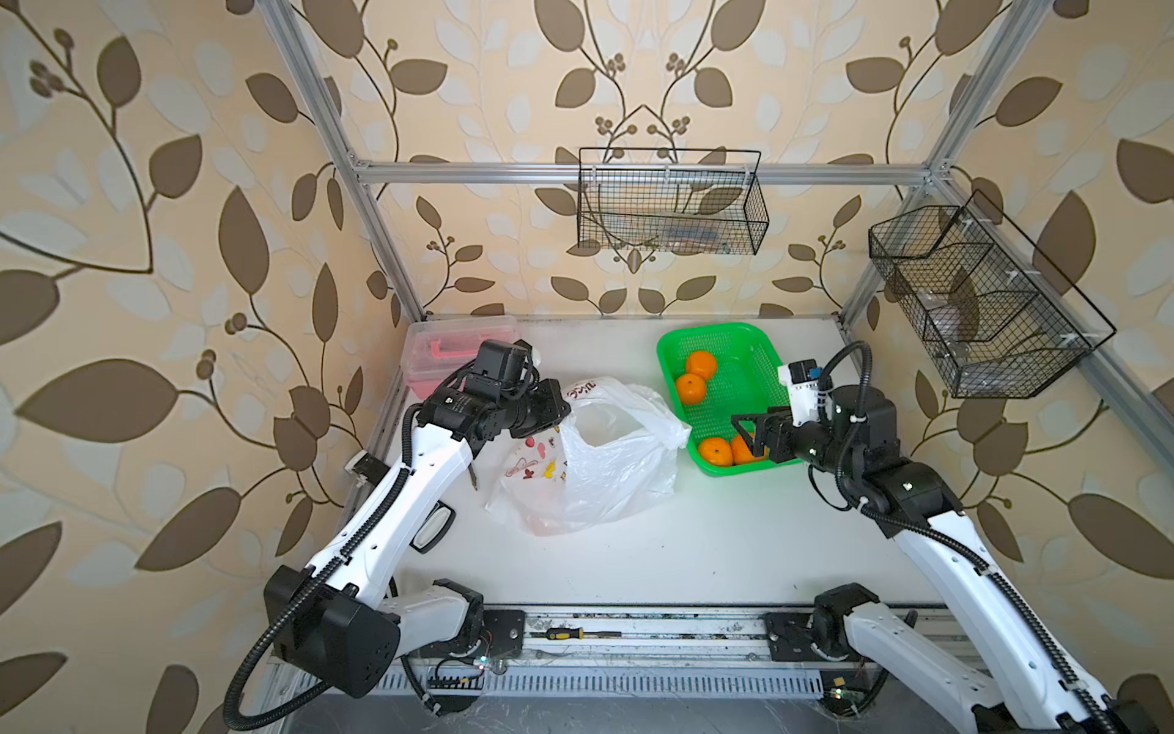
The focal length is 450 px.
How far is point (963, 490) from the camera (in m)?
0.868
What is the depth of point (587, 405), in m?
0.762
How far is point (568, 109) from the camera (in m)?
0.863
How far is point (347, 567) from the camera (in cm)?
40.6
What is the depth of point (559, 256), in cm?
111.6
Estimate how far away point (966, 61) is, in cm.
79.8
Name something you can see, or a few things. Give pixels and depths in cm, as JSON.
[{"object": "screwdriver on rail", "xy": [556, 633], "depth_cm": 74.4}]
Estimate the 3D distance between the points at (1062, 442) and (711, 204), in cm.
72.1
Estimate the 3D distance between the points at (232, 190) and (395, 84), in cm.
35.3
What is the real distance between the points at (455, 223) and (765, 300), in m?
0.819
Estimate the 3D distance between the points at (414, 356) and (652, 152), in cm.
68.9
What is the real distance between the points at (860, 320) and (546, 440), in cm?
93.4
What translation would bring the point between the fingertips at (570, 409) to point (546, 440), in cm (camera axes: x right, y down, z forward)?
-4.9, 6.5, 6.4
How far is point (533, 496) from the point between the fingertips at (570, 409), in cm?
18.2
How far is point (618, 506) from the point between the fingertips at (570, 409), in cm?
18.3
